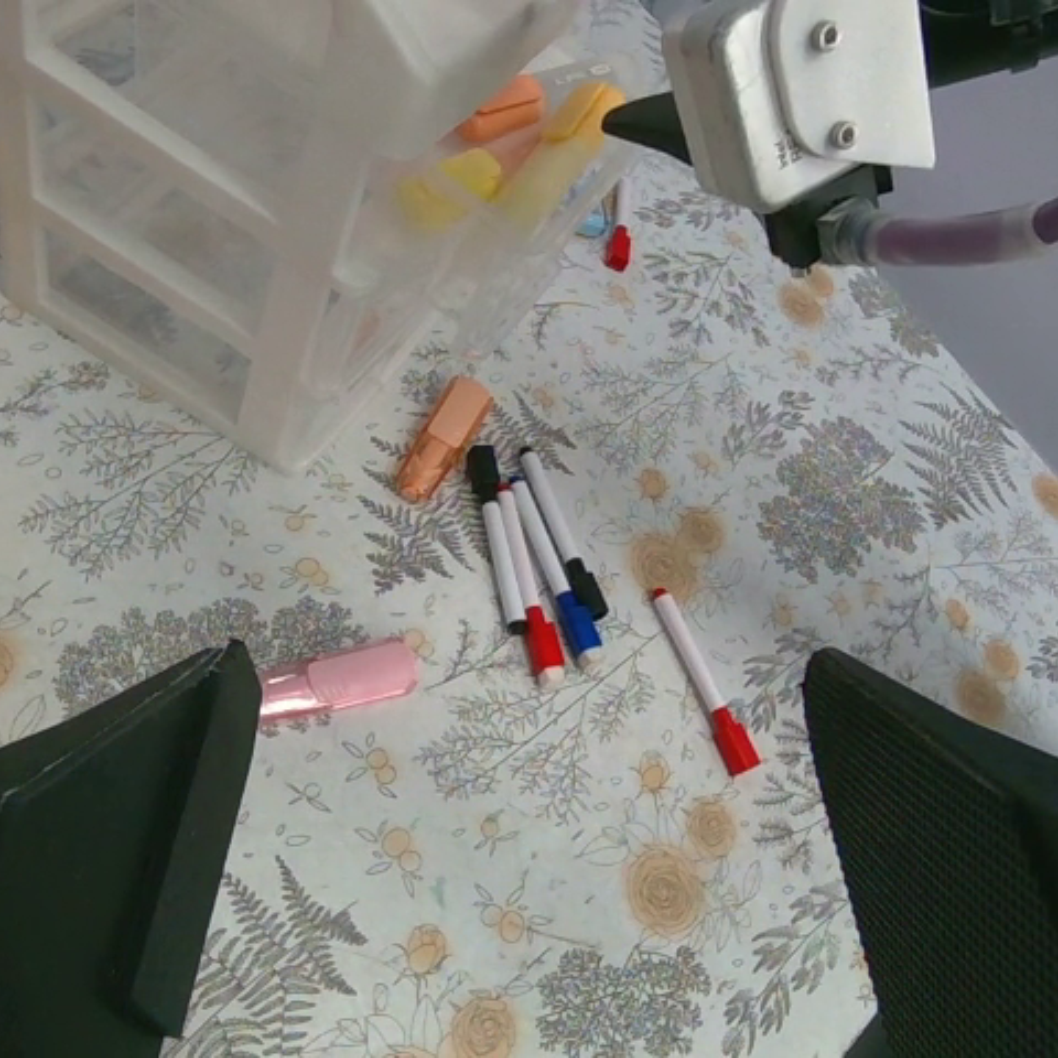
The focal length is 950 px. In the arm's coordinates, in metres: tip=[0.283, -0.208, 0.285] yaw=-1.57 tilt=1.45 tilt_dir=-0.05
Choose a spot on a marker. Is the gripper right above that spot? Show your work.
Marker: pixel (730, 737)
Spot straight below the gripper: (265, 938)
Gap right in the image ≈ 0.214 m
Gap up in the image ≈ 0.108 m
Image right, in the arm's axes = (cos(yaw), sin(yaw)) = (cos(-1.57), sin(-1.57)) = (0.001, -1.000)
Image up, in the arm's axes = (-sin(yaw), cos(yaw)) = (1.000, 0.001)
Move = gap right · image right + gap up · image up = 0.214 · (0.001, -1.000) + 0.108 · (1.000, 0.001) = (0.108, -0.214) m
New position = tip + move = (0.283, -0.208) + (0.108, -0.214) = (0.391, -0.422) m
Distance to move = √(0.108² + (-0.214)²) = 0.240 m
Lined up (within 0.02 m)? 0.240 ≥ 0.02, so no
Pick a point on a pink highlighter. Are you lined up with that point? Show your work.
Pink highlighter: pixel (355, 677)
Spot straight below the gripper: (265, 938)
Gap right in the image ≈ 0.021 m
Gap up in the image ≈ 0.107 m
Image right, in the arm's axes = (cos(yaw), sin(yaw)) = (cos(-1.57), sin(-1.57)) = (0.001, -1.000)
Image up, in the arm's axes = (-sin(yaw), cos(yaw)) = (1.000, 0.001)
Move = gap right · image right + gap up · image up = 0.021 · (0.001, -1.000) + 0.107 · (1.000, 0.001) = (0.107, -0.021) m
New position = tip + move = (0.283, -0.208) + (0.107, -0.021) = (0.390, -0.229) m
Distance to move = √(0.107² + (-0.021)²) = 0.109 m
Lined up (within 0.02 m)? 0.109 ≥ 0.02, so no
